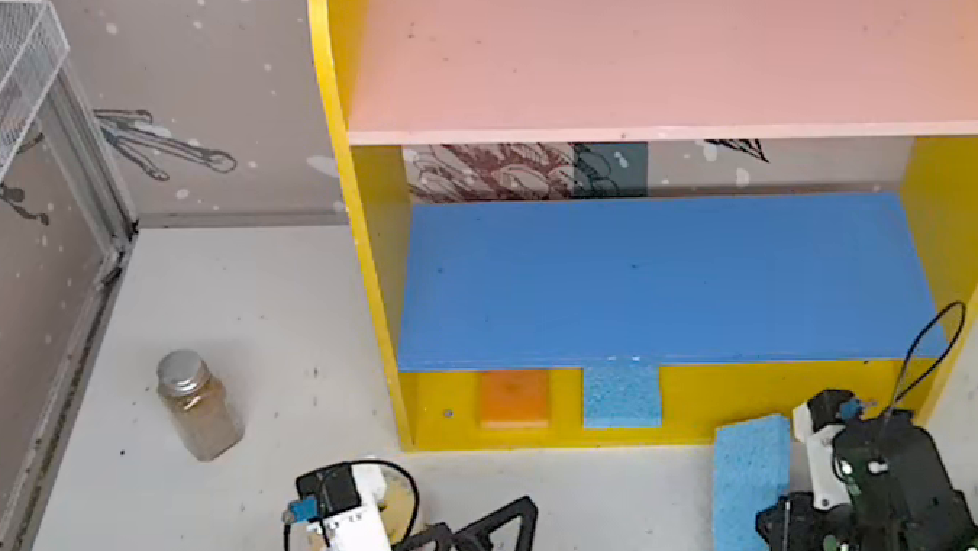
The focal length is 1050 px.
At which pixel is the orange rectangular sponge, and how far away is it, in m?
(512, 400), 1.045 m
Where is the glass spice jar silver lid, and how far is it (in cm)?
(207, 416), 98.3 cm
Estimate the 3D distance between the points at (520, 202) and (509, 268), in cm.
28.1
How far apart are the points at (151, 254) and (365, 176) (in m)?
0.605
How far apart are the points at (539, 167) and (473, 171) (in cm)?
7.9
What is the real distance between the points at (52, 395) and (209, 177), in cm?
29.6
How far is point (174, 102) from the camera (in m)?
1.190
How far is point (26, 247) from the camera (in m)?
1.130
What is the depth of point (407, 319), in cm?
96.3
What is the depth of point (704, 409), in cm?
103.8
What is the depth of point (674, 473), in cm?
103.6
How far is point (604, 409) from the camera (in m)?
1.033
